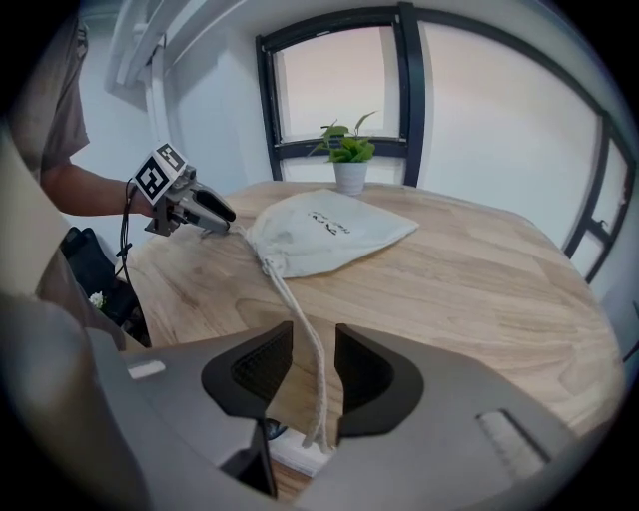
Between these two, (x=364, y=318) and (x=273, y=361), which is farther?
(x=364, y=318)

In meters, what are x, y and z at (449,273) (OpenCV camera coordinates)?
(0.183, 0.029, 0.166)

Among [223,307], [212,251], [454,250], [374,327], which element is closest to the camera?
[374,327]

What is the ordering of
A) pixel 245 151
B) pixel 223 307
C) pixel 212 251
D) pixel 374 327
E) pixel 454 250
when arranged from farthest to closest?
pixel 245 151 → pixel 212 251 → pixel 454 250 → pixel 223 307 → pixel 374 327

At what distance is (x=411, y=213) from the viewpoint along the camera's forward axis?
0.323m

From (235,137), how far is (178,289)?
0.918 m

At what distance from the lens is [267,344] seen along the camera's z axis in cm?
8.4

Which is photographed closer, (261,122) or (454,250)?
(454,250)

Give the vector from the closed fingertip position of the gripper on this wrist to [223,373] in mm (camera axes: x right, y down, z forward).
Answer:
(-36, 4, -54)

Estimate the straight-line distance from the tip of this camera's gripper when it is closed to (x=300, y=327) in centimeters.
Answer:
3.5

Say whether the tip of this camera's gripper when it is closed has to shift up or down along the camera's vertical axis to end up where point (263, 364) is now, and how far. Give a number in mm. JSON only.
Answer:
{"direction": "down", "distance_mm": 19}

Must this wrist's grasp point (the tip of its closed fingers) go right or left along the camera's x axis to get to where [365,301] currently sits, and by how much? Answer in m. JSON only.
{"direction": "right", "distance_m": 0.060}

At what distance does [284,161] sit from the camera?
101.0cm

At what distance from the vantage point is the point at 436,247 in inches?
8.42

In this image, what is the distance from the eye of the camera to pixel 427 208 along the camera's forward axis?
13.60 inches

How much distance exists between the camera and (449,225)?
269 millimetres

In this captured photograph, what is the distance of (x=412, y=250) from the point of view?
0.213 meters

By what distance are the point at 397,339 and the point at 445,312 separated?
0.105 metres

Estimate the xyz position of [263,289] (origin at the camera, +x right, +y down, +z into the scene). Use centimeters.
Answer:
(-6.4, 4.6, 17.7)

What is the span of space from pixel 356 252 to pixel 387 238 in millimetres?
66

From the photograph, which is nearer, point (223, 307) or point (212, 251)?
point (223, 307)

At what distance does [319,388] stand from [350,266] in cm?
14.2

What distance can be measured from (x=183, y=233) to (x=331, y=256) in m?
0.427

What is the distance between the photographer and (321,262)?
0.648 feet

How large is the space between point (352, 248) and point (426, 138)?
0.906 meters

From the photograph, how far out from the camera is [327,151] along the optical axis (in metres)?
0.846

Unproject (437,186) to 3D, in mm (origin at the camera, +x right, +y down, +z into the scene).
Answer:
(720, -392, 708)
